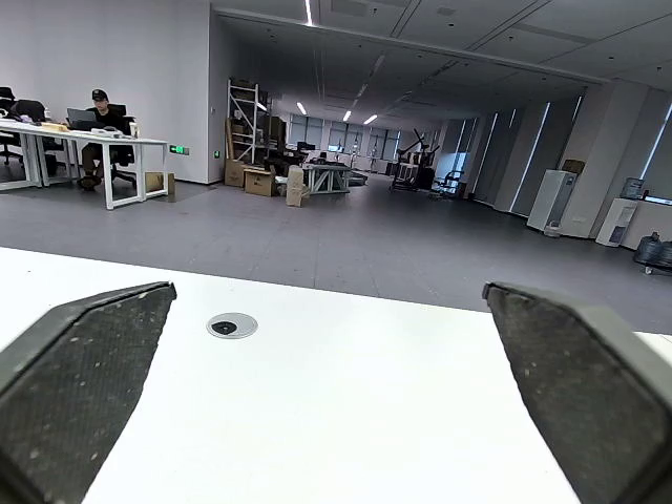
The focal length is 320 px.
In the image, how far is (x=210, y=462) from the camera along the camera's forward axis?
0.22 metres

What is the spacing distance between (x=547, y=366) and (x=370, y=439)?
212 millimetres

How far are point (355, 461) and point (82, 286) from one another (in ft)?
1.32

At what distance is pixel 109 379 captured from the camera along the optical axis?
75mm

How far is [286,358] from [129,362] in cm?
25.2

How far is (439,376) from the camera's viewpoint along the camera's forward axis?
331 millimetres

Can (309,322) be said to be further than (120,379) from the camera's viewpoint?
Yes

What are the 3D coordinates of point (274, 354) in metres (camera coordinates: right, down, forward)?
(-0.059, 0.085, 0.330)

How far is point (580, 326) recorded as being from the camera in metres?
0.06

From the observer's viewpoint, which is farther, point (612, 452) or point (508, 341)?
point (508, 341)

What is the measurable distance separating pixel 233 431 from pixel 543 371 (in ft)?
0.75

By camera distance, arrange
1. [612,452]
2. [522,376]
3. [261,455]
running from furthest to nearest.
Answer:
[261,455]
[522,376]
[612,452]

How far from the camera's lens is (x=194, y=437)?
0.23 m

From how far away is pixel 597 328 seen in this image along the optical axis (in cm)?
6.2

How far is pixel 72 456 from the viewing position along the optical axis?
0.215 feet

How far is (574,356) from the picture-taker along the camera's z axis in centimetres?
6.5

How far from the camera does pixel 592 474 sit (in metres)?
0.07

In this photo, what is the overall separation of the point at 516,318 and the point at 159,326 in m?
0.10

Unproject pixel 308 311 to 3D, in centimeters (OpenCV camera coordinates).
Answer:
(-3.1, 5.0, 41.5)

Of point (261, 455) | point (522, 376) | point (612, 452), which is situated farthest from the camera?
point (261, 455)

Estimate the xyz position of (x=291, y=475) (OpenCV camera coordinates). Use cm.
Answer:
(-2.7, 13.7, 21.7)

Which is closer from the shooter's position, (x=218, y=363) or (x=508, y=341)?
(x=508, y=341)

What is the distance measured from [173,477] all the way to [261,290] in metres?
0.27
